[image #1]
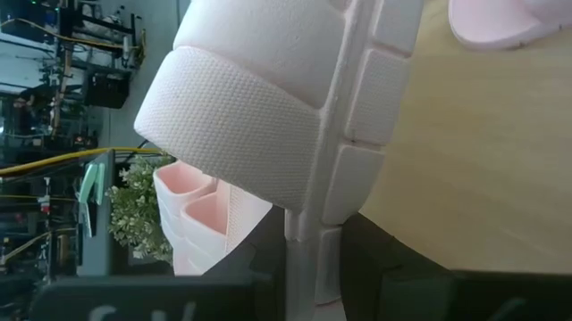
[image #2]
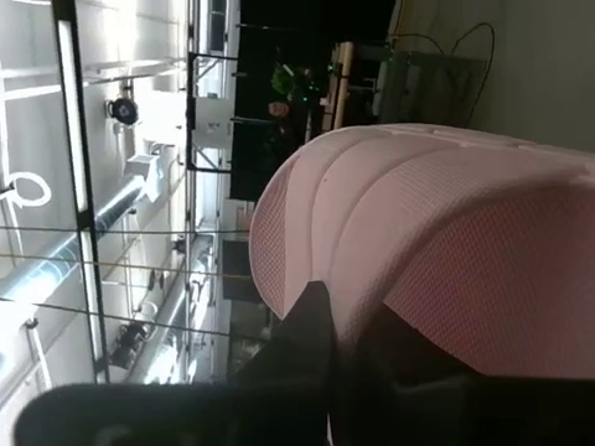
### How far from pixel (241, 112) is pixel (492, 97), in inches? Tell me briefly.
It's about 82 inches.

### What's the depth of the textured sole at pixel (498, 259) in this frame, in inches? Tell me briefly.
Roughly 5 inches from the viewpoint.

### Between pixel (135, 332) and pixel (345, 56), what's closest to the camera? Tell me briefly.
Pixel (345, 56) is the nearer one.

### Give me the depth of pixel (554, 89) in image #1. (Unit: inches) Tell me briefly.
Maybe 5 inches.

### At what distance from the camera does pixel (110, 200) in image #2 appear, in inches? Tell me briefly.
Pixel (110, 200) in image #2 sits about 142 inches away.

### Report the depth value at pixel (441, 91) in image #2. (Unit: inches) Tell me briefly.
Depth: 109 inches.

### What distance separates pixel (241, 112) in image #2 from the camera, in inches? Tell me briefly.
Close to 143 inches.

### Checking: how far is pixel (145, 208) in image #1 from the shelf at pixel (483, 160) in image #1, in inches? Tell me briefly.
The distance is about 16 inches.

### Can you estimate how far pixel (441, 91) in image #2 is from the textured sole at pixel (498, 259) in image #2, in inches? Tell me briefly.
roughly 117 inches

